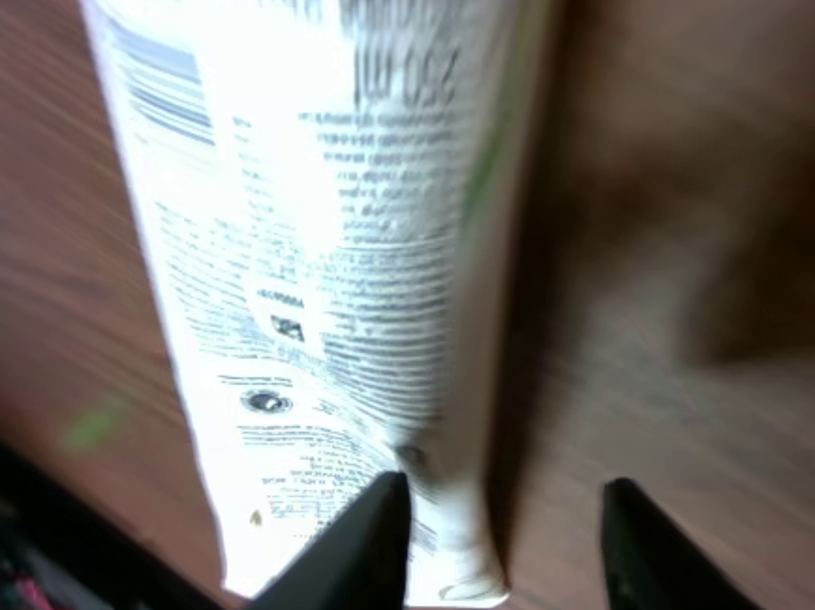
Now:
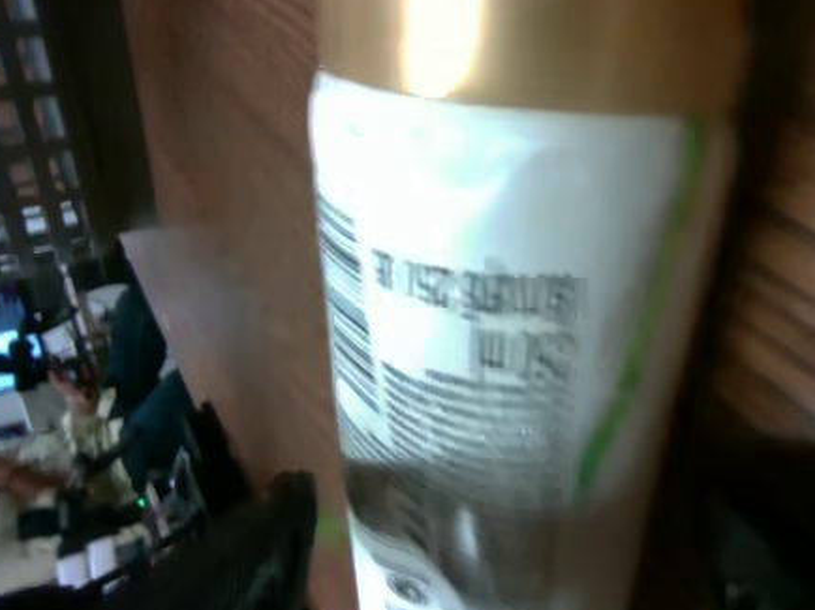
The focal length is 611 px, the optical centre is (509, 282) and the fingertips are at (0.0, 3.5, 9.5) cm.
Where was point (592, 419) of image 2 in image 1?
[477, 151]
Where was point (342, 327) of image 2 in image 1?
[154, 88]
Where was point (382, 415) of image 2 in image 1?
[234, 190]
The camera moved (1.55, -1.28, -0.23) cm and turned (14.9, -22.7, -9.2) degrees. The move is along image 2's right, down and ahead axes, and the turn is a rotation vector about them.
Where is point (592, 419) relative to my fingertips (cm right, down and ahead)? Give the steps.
Same point in image 1: (477, 151)
Lens distortion: small
With the camera's turn undone = (477, 151) rotated by (-14.9, 22.7, 9.2) degrees = (736, 327)
Shift in x = 736 - 592 = 144 px
Pixels from centre = 736 - 509 = 227 px
Depth = (focal length × move right - pixels from centre × move ahead) / shift = (611 × 1.55 - 227 × (-0.23)) / 144 = (947.05 - (-52.21)) / 144 = 999.26 / 144 = 6.9 cm
Right of the camera = (x - centre x) × depth / focal length = (592 - 509) × 6.9 / 611 = 0.9 cm
Down from the camera = (y - centre y) × depth / focal length = (419 - 282) × 6.9 / 611 = 1.5 cm
From the fingertips = (right, down, depth) - fingertips = (0.9, 1.5, 6.9) - (0.0, 3.5, 9.5) = (0.9, -2.0, -2.6) cm
Between the fingers? no
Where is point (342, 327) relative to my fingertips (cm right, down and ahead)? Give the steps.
Same point in image 1: (154, 88)
Lens distortion: small
With the camera's turn undone = (154, 88) rotated by (-14.9, 22.7, 9.2) degrees = (455, 240)
Shift in x = 455 - 342 = 113 px
Pixels from centre = 455 - 509 = -54 px
Depth = (focal length × move right - pixels from centre × move ahead) / shift = (611 × 1.55 - (-54) × (-0.23)) / 113 = (947.05 - 12.42) / 113 = 934.63 / 113 = 8.3 cm
Right of the camera = (x - centre x) × depth / focal length = (342 - 509) × 8.3 / 611 = -2.3 cm
Down from the camera = (y - centre y) × depth / focal length = (327 - 282) × 8.3 / 611 = 0.6 cm
From the fingertips = (right, down, depth) - fingertips = (-2.3, 0.6, 8.3) - (0.0, 3.5, 9.5) = (-2.3, -2.9, -1.2) cm
Between the fingers? no
